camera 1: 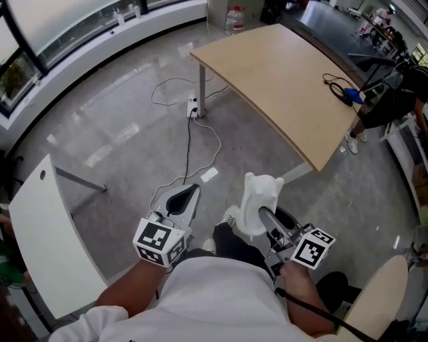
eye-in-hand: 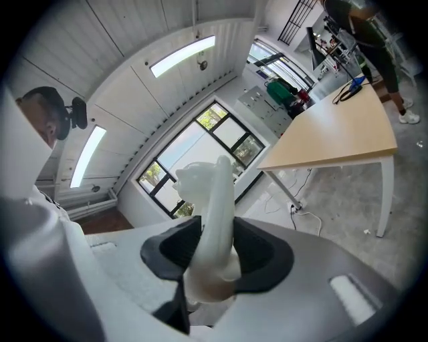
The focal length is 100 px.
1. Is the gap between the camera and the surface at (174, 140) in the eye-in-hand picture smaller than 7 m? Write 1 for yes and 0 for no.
1
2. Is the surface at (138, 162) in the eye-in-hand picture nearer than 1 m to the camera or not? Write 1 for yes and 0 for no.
0
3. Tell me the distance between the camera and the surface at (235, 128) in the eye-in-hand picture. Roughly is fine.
Close to 2.9 m.
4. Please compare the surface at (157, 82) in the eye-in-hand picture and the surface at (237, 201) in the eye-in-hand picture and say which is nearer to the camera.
Pretty sure it's the surface at (157, 82) in the eye-in-hand picture.
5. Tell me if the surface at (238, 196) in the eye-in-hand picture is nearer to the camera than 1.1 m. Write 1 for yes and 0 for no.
0
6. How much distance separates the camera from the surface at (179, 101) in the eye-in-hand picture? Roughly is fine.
Its depth is about 2.2 m.
